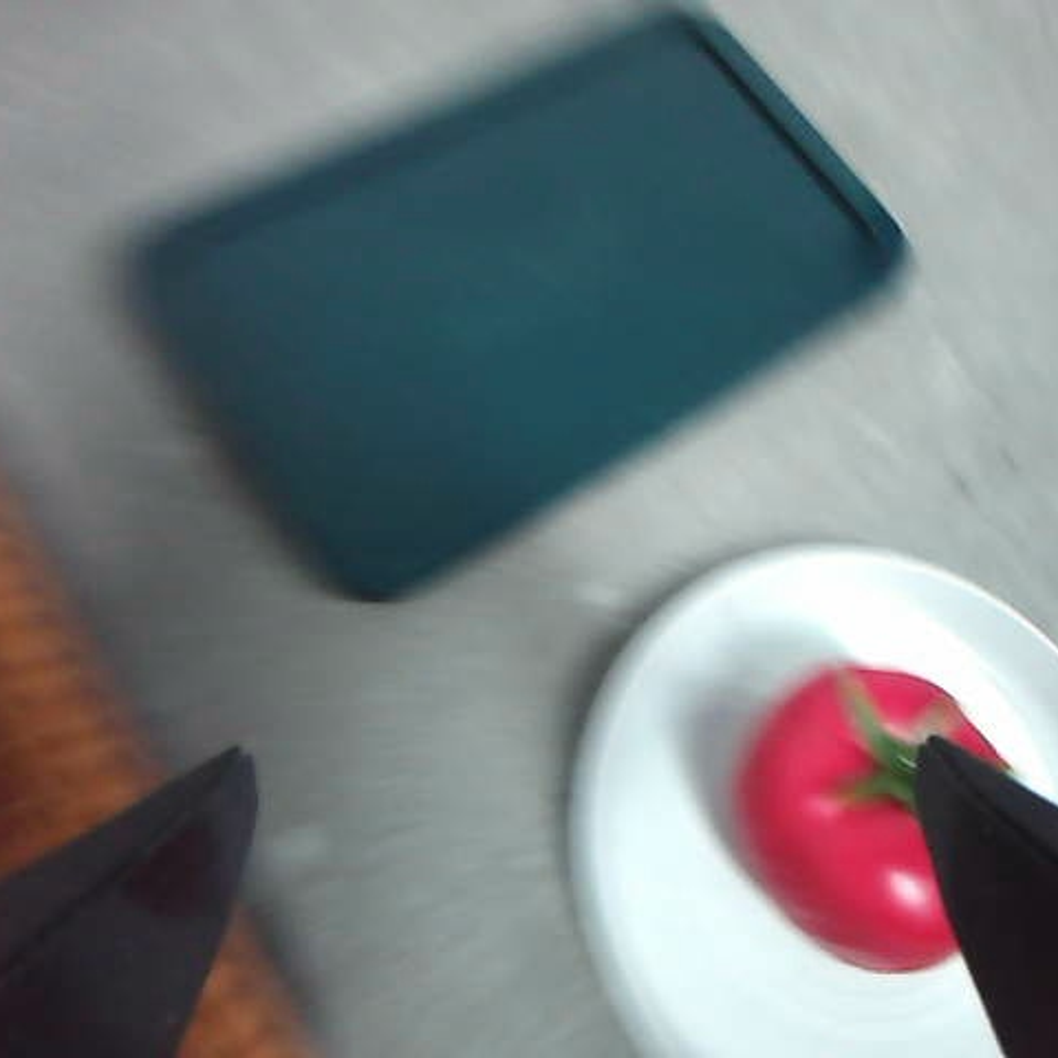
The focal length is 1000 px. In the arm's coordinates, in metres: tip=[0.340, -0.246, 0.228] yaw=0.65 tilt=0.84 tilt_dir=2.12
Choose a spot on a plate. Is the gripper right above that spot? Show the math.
Plate: at (713, 975)
Going straight down, the gripper lands at: (523, 932)
Error right in the picture ≈ 0.057 m
Error up in the picture ≈ -0.012 m
Picture right, in the arm's axes = (cos(yaw), sin(yaw)) = (cos(0.65), sin(0.65)) = (0.796, 0.605)
Picture up, in the arm's axes = (-sin(yaw), cos(yaw)) = (-0.605, 0.796)
Move = error right · picture right + error up · picture up = 0.057 · (0.796, 0.605) + (-0.012) · (-0.605, 0.796) = (0.053, 0.025) m
Goal = tip + move = (0.340, -0.246) + (0.053, 0.025) = (0.393, -0.221) m
Distance to move = √(0.053² + 0.025²) = 0.059 m
Lined up (within 0.02 m)? 0.059 ≥ 0.02, so no
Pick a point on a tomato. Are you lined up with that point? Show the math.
Tomato: at (829, 832)
Going straight down, the gripper lands at: (523, 932)
Error right in the picture ≈ 0.079 m
Error up in the picture ≈ 0.020 m
Picture right, in the arm's axes = (cos(yaw), sin(yaw)) = (cos(0.65), sin(0.65)) = (0.796, 0.605)
Picture up, in the arm's axes = (-sin(yaw), cos(yaw)) = (-0.605, 0.796)
Move = error right · picture right + error up · picture up = 0.079 · (0.796, 0.605) + 0.020 · (-0.605, 0.796) = (0.051, 0.064) m
Goal = tip + move = (0.340, -0.246) + (0.051, 0.064) = (0.391, -0.182) m
Distance to move = √(0.051² + 0.064²) = 0.082 m
Lined up (within 0.02 m)? 0.082 ≥ 0.02, so no
